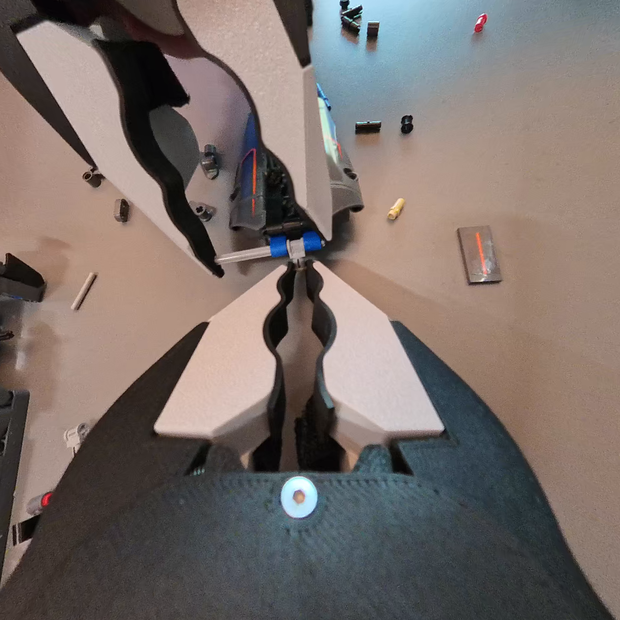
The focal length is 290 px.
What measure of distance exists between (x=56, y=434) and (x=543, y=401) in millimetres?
243

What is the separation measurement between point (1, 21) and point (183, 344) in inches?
4.44

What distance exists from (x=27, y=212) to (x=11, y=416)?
0.135 metres

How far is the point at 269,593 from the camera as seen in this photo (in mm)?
42

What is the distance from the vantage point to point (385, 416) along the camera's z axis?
0.068 metres

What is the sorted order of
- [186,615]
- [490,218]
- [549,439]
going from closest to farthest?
[186,615], [549,439], [490,218]

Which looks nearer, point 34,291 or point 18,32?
point 18,32

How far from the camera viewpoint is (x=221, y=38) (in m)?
0.081

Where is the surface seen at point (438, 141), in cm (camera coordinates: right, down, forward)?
(7.9, -10.5, 17.7)

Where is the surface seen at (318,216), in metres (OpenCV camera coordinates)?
(0.003, -0.040, 0.119)

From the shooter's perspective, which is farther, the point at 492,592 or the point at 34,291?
the point at 34,291

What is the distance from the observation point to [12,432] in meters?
0.150

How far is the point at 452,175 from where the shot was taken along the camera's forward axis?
17.1 cm

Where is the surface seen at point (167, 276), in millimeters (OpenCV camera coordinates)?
(-85, -21, 170)

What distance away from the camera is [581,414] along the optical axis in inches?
5.40

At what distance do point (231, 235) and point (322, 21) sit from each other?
0.612 feet

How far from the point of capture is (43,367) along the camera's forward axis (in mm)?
163

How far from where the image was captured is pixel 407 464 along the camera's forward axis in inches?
2.36

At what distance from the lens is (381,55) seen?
0.197 meters

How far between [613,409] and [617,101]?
0.179 meters

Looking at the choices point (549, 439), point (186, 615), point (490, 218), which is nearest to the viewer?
point (186, 615)

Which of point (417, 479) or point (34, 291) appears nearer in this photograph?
point (417, 479)

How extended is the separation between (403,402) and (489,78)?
228 mm
